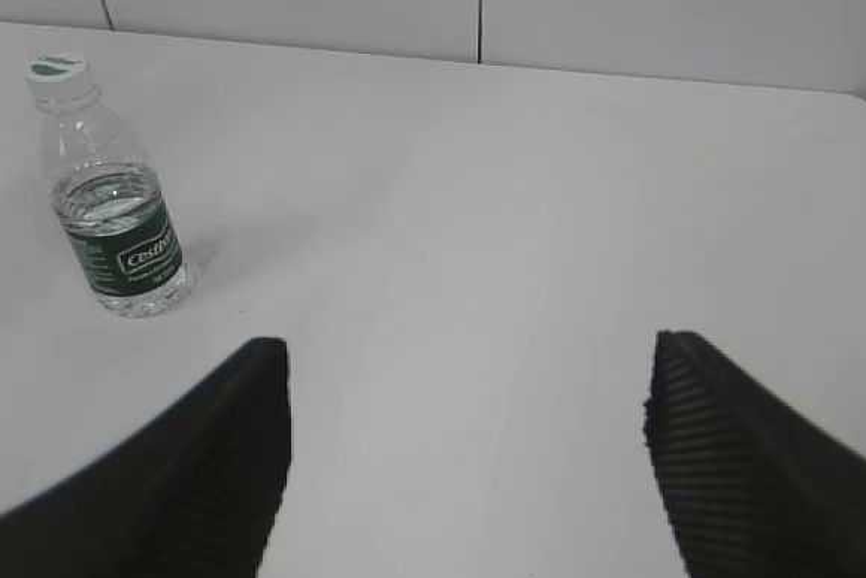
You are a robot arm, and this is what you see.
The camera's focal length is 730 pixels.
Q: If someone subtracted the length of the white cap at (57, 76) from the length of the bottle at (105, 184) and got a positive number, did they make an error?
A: no
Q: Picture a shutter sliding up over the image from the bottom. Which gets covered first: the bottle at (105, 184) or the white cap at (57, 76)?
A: the bottle
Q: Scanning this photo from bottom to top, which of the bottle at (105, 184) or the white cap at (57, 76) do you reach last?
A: the white cap
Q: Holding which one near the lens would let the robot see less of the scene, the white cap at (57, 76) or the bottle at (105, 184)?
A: the bottle
